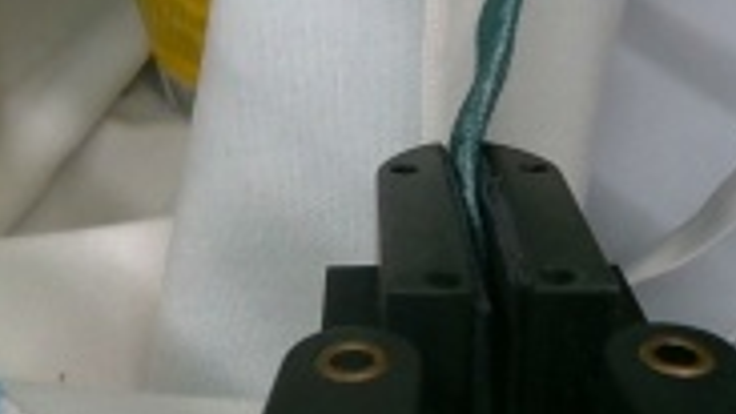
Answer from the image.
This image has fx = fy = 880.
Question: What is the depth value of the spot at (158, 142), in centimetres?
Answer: 24.6 centimetres, roughly.

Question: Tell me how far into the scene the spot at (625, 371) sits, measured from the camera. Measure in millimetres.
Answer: Looks like 68 millimetres.

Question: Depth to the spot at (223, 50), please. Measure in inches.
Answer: I'd estimate 6.1 inches.

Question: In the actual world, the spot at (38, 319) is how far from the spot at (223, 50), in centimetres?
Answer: Looks like 8.8 centimetres.

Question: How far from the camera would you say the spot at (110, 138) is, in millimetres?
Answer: About 244 millimetres.

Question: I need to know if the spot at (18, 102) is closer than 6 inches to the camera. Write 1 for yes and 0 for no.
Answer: 0

